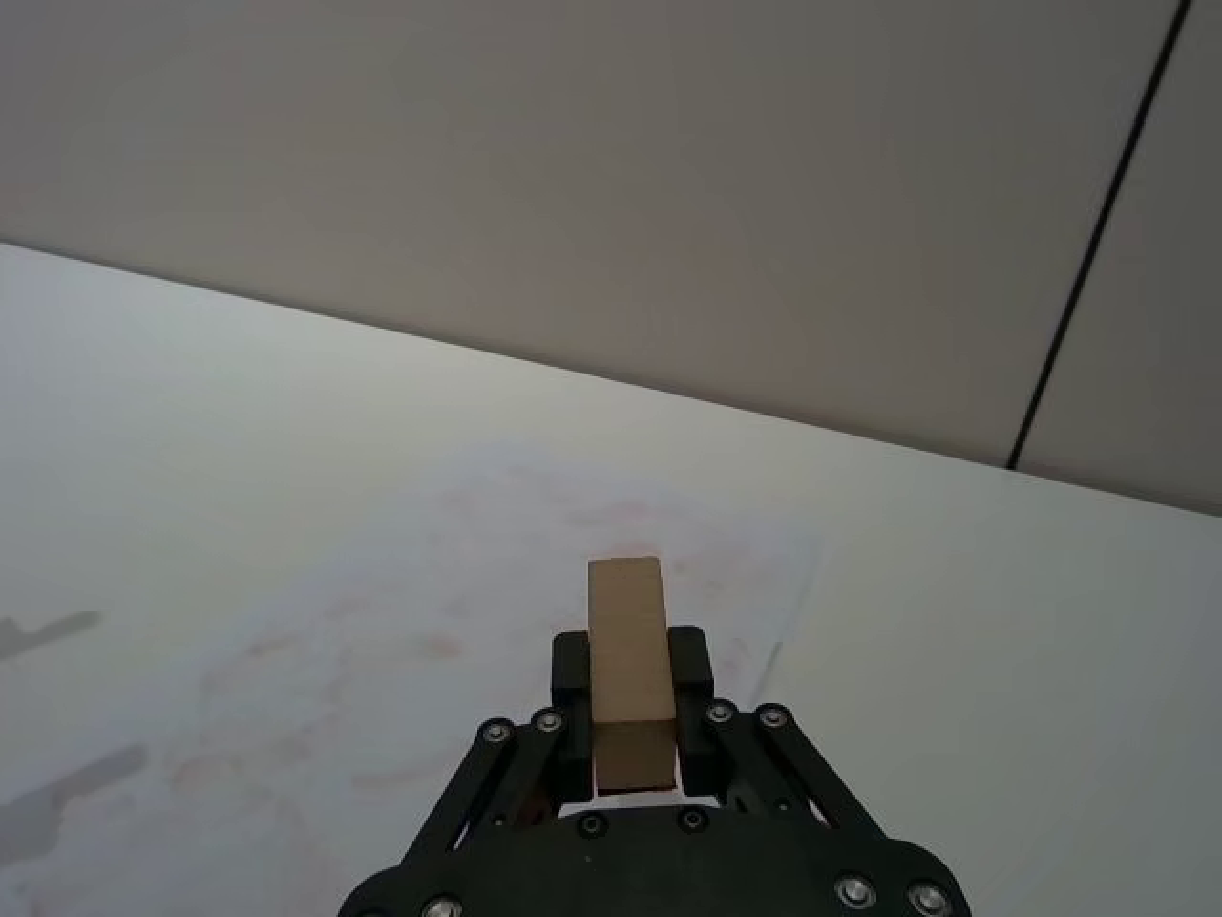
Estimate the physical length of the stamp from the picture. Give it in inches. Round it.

About 2 inches.

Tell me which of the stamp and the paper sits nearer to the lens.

The stamp.

